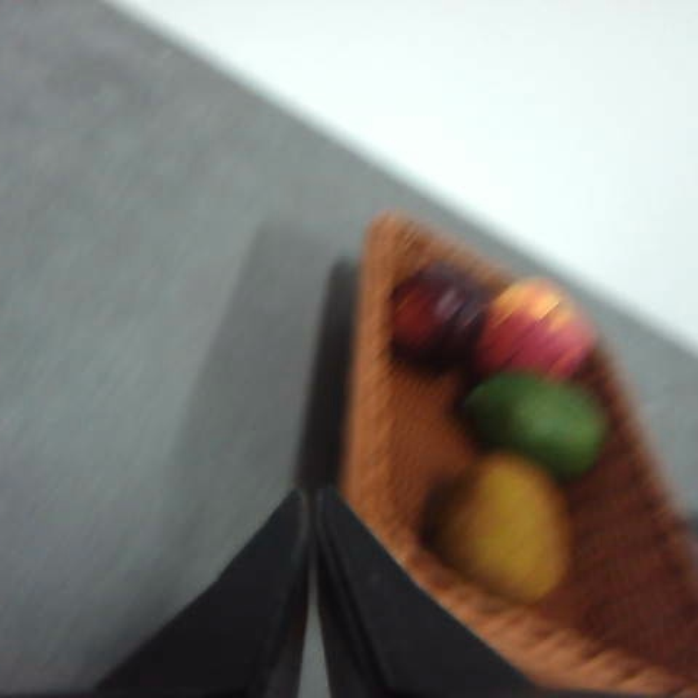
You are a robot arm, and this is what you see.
Measured left/right from the fingertips, the wicker basket located at <592, 582> sits 14.3 cm to the right.
The forward distance from the fingertips along the gripper's pointing direction to the wicker basket located at <592, 582> is 17.4 cm.
